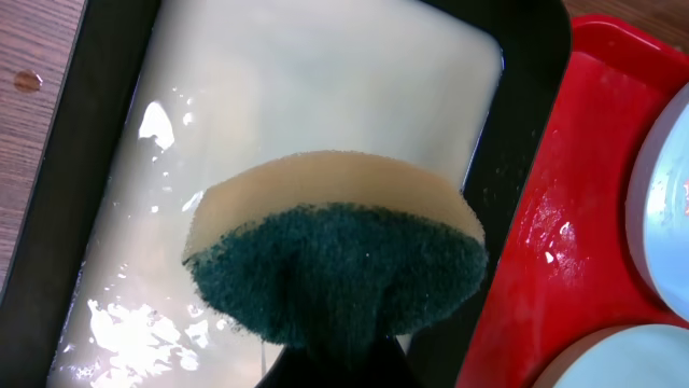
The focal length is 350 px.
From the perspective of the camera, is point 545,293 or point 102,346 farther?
point 545,293

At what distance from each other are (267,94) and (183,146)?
0.047 m

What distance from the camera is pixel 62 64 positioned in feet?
0.513

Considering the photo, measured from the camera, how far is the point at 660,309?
232 mm

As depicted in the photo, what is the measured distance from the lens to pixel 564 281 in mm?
216

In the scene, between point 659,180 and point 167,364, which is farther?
point 659,180

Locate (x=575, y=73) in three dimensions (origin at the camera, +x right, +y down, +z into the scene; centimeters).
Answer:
(13.4, -7.0, 20.1)

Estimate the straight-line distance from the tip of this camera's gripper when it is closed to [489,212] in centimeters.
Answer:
10.8

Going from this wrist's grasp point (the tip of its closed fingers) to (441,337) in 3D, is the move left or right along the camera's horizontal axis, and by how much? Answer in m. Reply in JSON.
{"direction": "right", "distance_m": 0.050}

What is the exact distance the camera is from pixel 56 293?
0.150 m

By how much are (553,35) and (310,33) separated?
0.373 feet

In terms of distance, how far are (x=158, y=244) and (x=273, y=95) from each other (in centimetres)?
9.1

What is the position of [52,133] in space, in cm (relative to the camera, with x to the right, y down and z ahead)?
(-10.2, -2.1, 12.0)

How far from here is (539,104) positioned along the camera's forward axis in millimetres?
163

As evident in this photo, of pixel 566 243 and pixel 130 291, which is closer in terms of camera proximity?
pixel 130 291

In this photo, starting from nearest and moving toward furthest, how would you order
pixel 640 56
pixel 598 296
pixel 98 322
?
pixel 98 322, pixel 640 56, pixel 598 296

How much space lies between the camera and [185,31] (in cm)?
16.1

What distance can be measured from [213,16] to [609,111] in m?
0.229

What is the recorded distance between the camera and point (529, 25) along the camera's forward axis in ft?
0.546

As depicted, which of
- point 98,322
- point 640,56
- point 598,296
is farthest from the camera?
point 598,296

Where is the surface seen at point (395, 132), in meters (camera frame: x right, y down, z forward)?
(0.026, -0.033, 0.185)

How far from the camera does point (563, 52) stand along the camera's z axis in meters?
0.156

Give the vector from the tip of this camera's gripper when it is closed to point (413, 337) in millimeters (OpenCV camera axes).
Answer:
(40, 48, 104)

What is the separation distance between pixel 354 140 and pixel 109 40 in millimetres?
112

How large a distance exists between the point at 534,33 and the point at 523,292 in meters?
0.145

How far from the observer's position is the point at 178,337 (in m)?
0.174

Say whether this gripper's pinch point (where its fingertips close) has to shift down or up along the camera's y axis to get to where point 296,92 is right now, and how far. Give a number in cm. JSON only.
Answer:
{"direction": "up", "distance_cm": 8.5}
